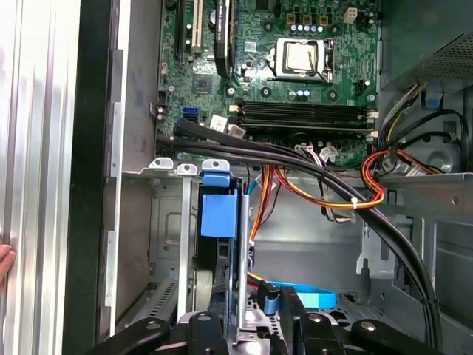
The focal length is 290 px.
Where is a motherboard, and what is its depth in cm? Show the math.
Location: (279, 72)
Opposite edges: (159, 82), (376, 82)
Apparent size = 376 − 159 = 217 px
Physical size ≈ 24.5 cm
Distance from the camera = focal length × physical size ÷ apparent size = 290 × 24.5 ÷ 217 = 32.7 cm
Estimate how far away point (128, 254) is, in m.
0.256
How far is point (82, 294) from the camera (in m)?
0.164
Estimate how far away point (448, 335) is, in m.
0.206
